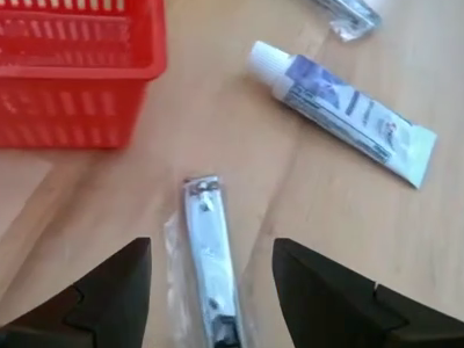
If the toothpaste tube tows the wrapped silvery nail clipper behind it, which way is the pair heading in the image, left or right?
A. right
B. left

A.

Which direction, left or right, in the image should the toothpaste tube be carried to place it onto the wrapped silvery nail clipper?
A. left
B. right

A.

